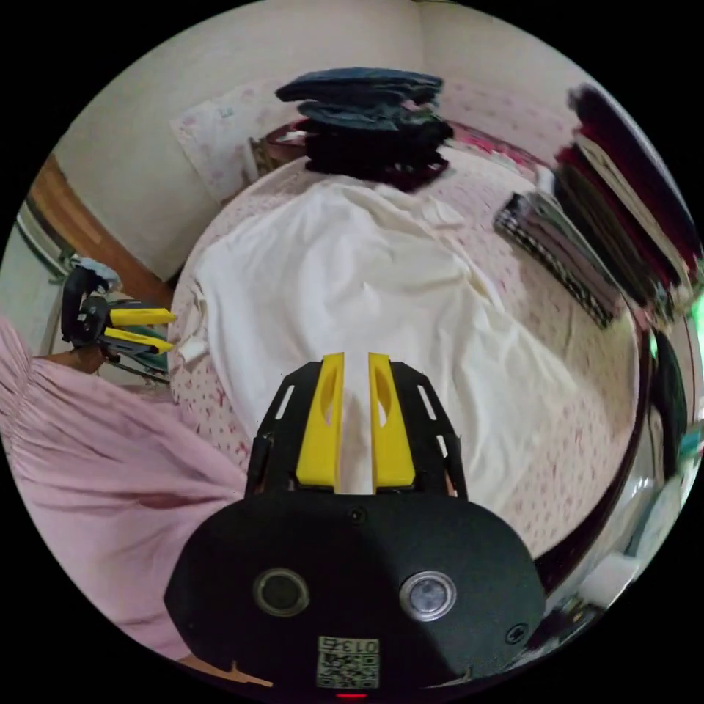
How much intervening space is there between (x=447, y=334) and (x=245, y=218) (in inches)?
19.10

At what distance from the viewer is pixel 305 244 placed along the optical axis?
305 mm

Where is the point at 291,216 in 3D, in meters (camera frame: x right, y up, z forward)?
(-0.124, 0.281, 0.344)

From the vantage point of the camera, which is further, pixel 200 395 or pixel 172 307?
pixel 172 307

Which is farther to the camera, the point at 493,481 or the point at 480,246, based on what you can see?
the point at 480,246

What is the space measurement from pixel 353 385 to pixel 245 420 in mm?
136

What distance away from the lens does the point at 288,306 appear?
0.264 meters

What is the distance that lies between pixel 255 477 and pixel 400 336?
0.688 feet

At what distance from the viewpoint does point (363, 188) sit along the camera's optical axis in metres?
0.359

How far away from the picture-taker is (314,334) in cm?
24.7

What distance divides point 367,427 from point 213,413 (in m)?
0.194

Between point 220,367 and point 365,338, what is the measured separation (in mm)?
197

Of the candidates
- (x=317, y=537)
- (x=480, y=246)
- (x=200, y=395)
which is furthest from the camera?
(x=480, y=246)

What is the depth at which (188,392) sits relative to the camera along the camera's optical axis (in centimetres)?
23.5

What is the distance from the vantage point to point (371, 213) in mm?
322

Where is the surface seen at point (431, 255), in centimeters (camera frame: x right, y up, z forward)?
(11.9, 15.5, 27.8)

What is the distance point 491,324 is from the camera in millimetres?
234

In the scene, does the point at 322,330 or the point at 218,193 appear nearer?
the point at 322,330

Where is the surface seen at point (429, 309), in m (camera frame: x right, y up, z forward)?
(0.096, 0.060, 0.247)

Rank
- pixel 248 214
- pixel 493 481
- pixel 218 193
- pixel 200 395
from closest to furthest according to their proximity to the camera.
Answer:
pixel 493 481, pixel 200 395, pixel 248 214, pixel 218 193

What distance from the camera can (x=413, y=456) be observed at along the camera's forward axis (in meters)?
0.064

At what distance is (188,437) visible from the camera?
20.5cm
